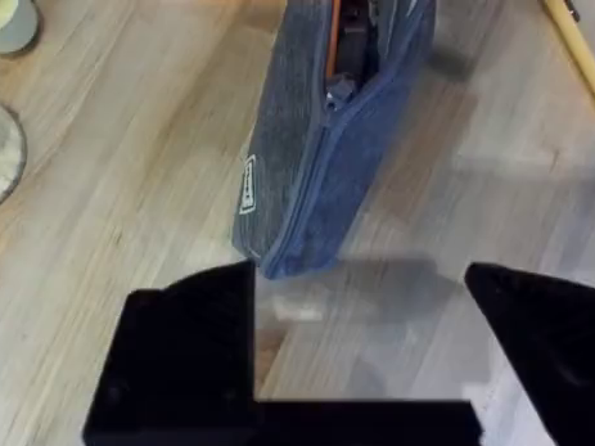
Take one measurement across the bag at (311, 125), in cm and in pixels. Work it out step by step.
Real span ≈ 9.1 cm
Edges: (258, 108), (386, 151)
Span in the image = √((386 - 258)² + (151 - 108)²) = 135 px
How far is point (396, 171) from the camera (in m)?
0.345
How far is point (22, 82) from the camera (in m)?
0.393
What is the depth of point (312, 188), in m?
0.262
